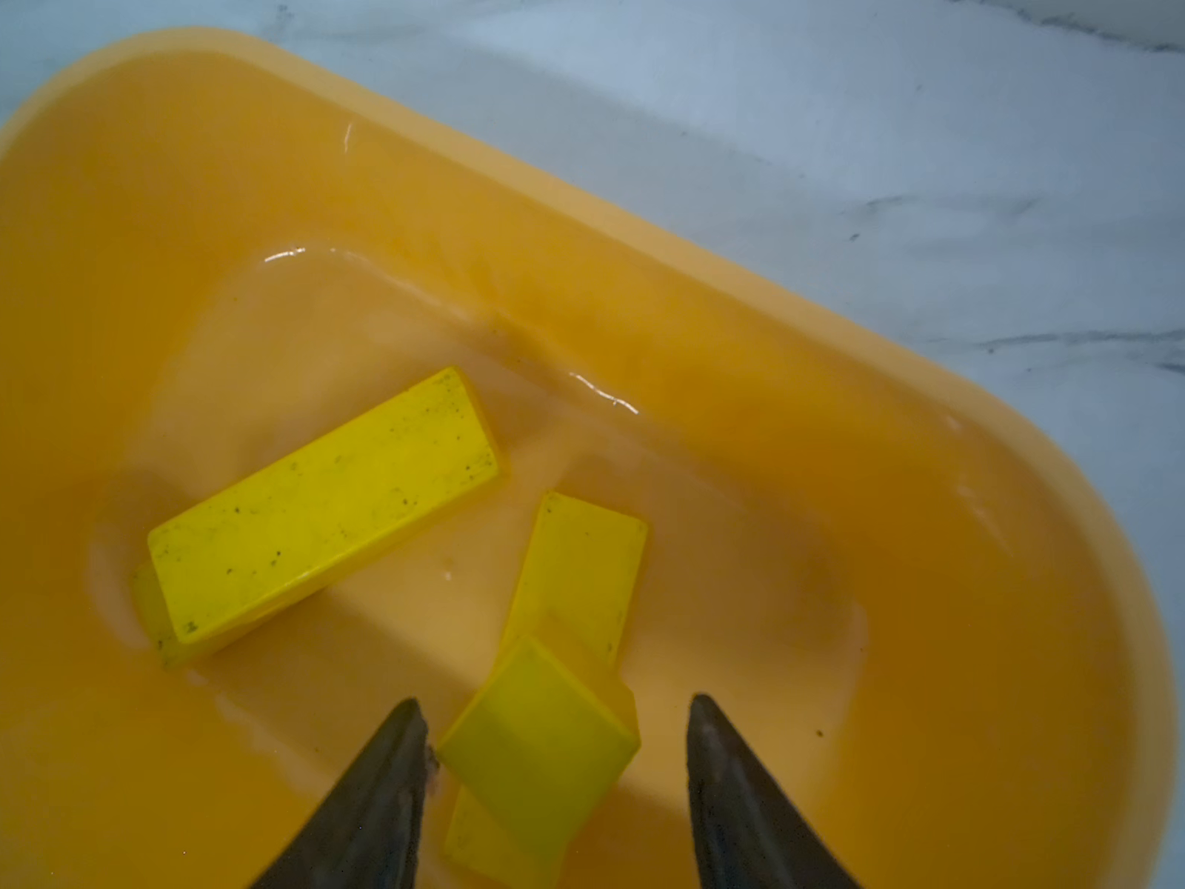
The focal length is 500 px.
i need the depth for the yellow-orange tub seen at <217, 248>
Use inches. 6.1 inches
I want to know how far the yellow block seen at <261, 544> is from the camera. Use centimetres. 12.6 centimetres
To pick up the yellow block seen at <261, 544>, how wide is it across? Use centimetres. 3.1 centimetres
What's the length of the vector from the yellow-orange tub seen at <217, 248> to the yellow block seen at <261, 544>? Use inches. 3.5 inches
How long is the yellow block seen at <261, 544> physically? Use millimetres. 90 millimetres
